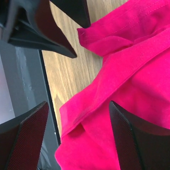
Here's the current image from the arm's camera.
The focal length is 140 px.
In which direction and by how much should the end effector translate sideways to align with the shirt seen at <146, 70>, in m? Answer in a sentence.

Seen from the wrist camera, the shirt seen at <146, 70> is offset from the fingertips by 0.061 metres right.

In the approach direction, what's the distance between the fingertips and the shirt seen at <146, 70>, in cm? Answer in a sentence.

Only counting the approach direction, the shirt seen at <146, 70> is forward of the fingertip plane by 0.7 centimetres.

